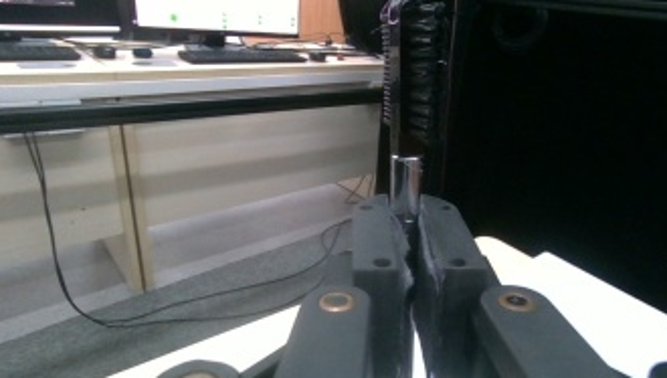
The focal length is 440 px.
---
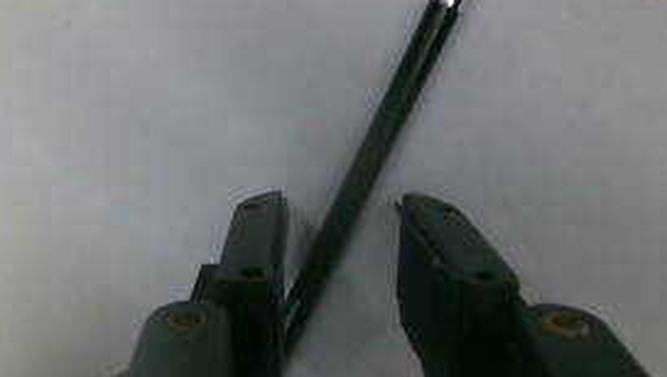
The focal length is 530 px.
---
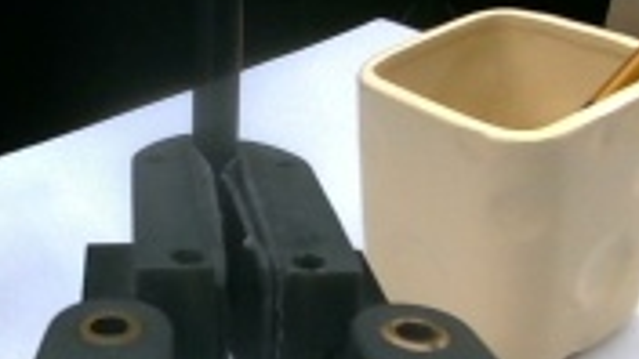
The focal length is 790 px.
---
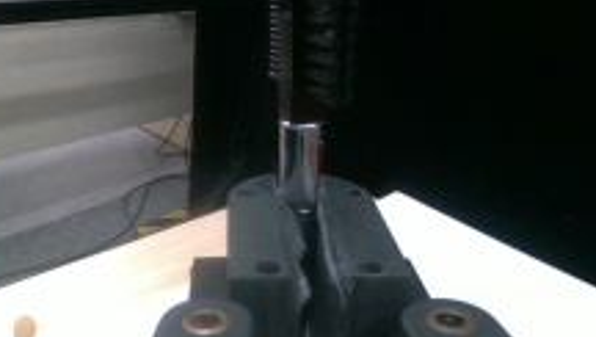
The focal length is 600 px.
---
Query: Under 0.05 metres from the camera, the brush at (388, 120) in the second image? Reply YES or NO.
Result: NO
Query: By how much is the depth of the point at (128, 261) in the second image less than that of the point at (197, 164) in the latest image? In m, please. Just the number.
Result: 1.42
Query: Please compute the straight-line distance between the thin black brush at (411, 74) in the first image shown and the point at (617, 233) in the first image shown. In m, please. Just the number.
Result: 1.33
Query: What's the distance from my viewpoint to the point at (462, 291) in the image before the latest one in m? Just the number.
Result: 0.29
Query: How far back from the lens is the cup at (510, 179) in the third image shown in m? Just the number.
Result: 0.26
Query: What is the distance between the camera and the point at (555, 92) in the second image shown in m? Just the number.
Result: 0.10
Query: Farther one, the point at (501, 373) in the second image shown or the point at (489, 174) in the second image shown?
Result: point at (489, 174) in the second image shown
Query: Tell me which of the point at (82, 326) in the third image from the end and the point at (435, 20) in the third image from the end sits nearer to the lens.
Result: point at (435, 20) in the third image from the end
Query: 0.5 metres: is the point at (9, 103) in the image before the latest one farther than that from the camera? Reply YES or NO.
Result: YES
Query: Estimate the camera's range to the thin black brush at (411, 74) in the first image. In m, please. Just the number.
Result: 0.09
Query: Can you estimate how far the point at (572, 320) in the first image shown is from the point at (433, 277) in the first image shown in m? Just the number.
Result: 0.49
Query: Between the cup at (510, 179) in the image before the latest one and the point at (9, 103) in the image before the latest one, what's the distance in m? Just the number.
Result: 0.68
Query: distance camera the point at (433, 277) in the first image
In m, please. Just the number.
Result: 0.08
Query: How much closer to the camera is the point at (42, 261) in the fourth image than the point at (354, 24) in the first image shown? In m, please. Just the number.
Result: 0.52
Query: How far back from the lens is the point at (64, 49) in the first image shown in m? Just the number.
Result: 1.36
